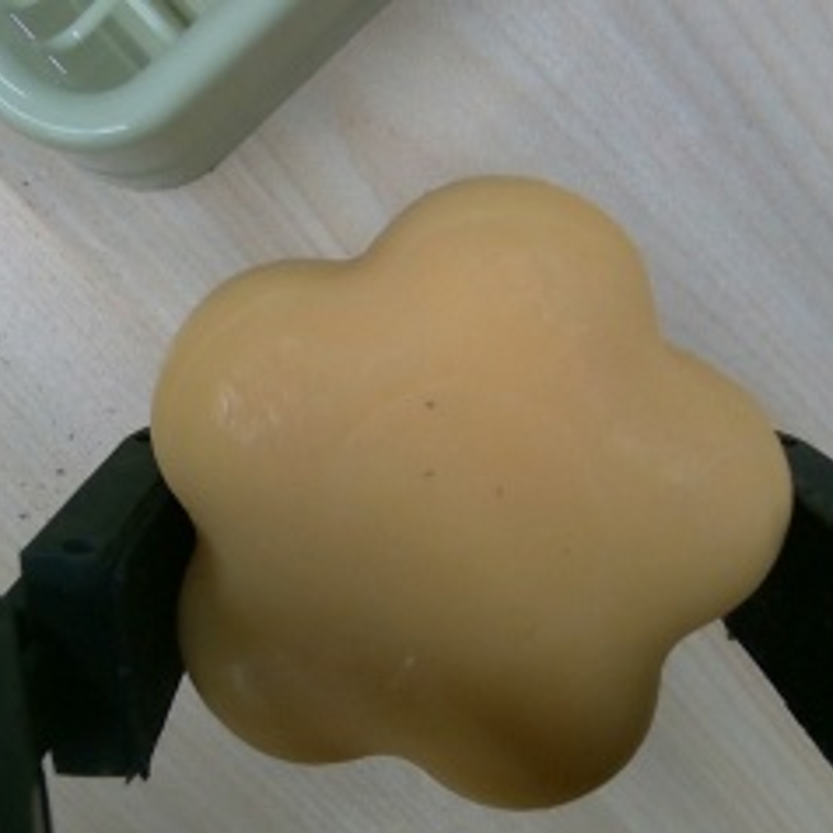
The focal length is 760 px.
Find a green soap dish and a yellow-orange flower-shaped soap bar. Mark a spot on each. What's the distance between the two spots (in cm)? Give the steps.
Green soap dish: pixel (138, 82), depth ≈ 11.3 cm
Yellow-orange flower-shaped soap bar: pixel (477, 481), depth ≈ 6.8 cm
Offset across the image ≈ 7.2 cm
Depth offset = 11.3 − 6.8 = 4.5 cm
Total distance = √(offset across the image² + depth offset²) = √(7.2² + 4.5²) = 8.5 cm
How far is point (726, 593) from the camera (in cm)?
7.1
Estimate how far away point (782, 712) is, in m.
0.17
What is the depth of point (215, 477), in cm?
7.2
